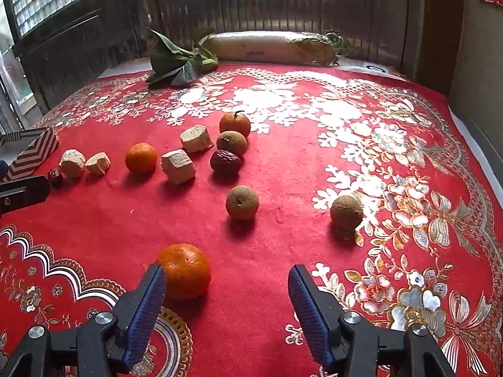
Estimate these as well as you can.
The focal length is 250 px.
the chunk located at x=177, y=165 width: 25 mm.
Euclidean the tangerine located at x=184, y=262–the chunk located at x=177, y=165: 96 mm.
